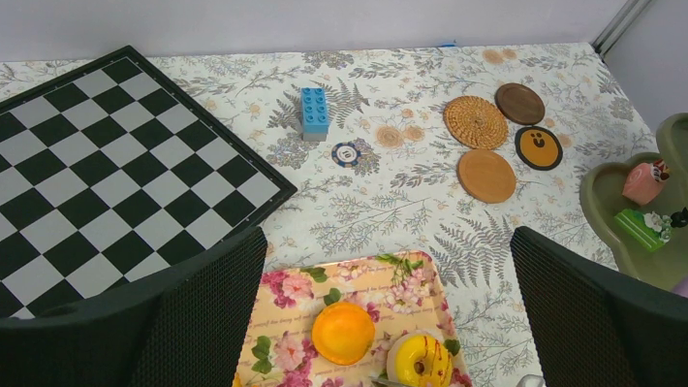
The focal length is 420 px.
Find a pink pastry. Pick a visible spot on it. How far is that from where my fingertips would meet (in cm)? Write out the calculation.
Where the fingertips would meet: pixel (390, 231), depth: about 14.9 cm
Pink pastry: pixel (641, 189), depth: about 63.6 cm
Ahead = object depth - fingertip depth = 63.6 - 14.9 = 48.7 cm
Right of the fingertips: about 37.8 cm
Down from the fingertips: about -0.3 cm
Straight-line distance = sqrt(ahead^2 + right^2 + down^2) = sqrt(48.7^2 + 37.8^2 + (-0.3)^2) = 61.6 cm
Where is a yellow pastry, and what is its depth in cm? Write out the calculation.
Location: (419, 361)
Edges: (390, 351), (450, 369)
Size in the image = sqrt((450 - 390)^2 + (369 - 351)^2) = 63 px
Actual size: about 6.5 cm
Distance = focal length * actual size / size in the image = 420 * 6.5 / 63 = 43.3 cm
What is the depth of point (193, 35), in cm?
57.6
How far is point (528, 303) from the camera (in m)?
0.131
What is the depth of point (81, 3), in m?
0.493
